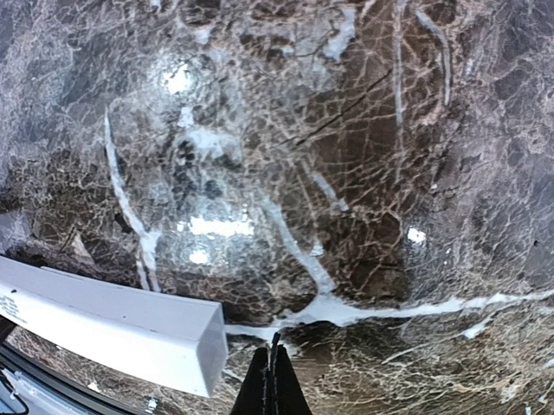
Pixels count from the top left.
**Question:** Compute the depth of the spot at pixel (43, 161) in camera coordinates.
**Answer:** 9.9 centimeters

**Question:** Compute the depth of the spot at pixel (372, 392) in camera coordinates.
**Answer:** 10.5 centimeters

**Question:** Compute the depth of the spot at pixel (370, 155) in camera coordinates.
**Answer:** 7.4 centimeters

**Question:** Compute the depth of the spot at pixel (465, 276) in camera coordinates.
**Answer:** 8.0 centimeters

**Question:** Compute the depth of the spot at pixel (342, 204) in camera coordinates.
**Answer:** 8.1 centimeters

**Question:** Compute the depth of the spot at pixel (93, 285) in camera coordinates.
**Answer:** 10.7 centimeters

